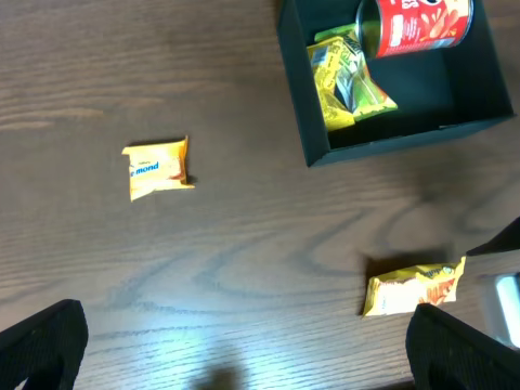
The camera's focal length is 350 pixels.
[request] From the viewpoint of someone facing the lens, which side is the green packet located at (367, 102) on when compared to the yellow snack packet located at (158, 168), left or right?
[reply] Left.
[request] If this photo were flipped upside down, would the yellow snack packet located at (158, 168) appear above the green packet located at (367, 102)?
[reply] Yes.
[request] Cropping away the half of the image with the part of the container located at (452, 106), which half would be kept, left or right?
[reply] Left.
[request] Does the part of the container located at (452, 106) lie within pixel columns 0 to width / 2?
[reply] No.
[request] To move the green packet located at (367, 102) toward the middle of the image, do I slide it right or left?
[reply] Left.
